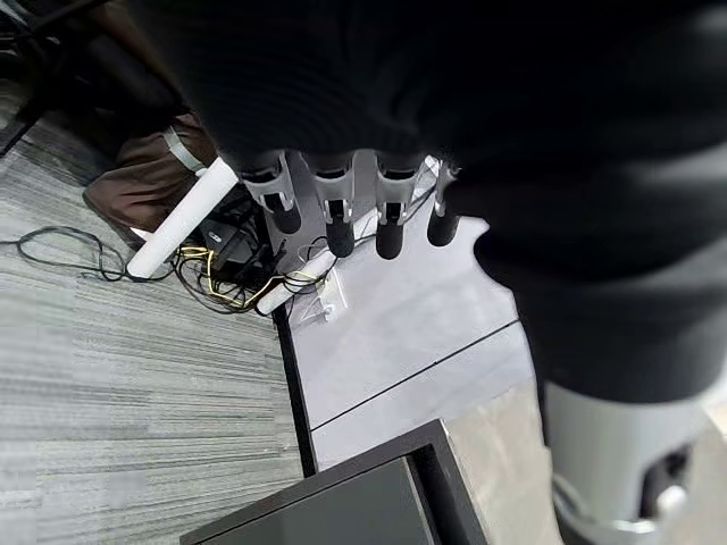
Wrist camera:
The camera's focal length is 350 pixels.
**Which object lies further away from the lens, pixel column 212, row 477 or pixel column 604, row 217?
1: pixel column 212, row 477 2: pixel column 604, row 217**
1: pixel column 212, row 477

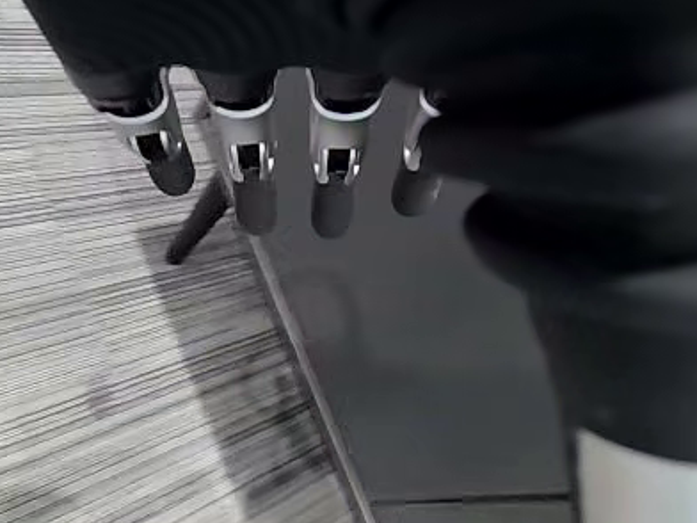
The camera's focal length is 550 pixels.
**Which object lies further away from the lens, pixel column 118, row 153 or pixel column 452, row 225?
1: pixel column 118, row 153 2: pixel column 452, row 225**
1: pixel column 118, row 153

